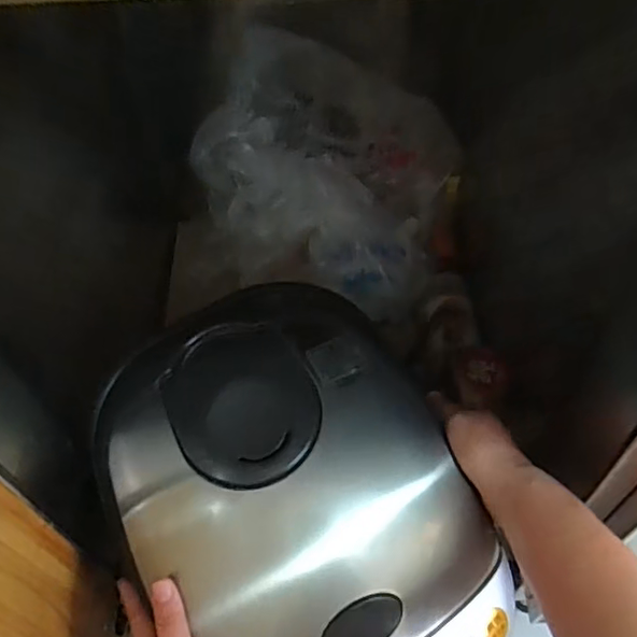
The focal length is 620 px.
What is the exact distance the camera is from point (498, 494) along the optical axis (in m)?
0.43

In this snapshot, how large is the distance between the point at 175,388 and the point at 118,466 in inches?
2.95

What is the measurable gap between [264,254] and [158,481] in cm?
38.7

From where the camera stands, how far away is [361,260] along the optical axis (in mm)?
724

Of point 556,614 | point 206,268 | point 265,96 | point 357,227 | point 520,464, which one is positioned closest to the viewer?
point 556,614

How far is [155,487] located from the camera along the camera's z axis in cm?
49.3

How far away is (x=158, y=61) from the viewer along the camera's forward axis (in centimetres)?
80.1

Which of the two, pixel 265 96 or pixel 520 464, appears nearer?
pixel 520 464

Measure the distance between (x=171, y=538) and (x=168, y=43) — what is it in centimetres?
60.8

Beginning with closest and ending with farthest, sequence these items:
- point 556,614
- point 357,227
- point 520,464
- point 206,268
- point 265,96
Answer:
point 556,614
point 520,464
point 265,96
point 357,227
point 206,268

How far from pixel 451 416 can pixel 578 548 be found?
0.447ft

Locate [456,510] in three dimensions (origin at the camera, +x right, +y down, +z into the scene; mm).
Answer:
(102, 141, 459)

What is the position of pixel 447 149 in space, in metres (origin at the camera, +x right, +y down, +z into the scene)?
(0.155, -0.205, 0.755)

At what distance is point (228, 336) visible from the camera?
0.48 metres

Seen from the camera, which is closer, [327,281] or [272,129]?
[272,129]

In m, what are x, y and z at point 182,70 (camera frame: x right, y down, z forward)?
(-0.180, -0.329, 0.828)

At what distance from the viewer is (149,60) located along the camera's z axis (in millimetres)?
788

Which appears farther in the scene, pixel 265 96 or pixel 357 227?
pixel 357 227

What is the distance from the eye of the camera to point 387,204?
0.79 m

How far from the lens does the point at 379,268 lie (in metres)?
0.72

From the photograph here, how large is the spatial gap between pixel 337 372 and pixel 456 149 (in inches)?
16.17

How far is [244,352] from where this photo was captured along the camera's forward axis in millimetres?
473

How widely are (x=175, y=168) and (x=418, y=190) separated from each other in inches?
13.22
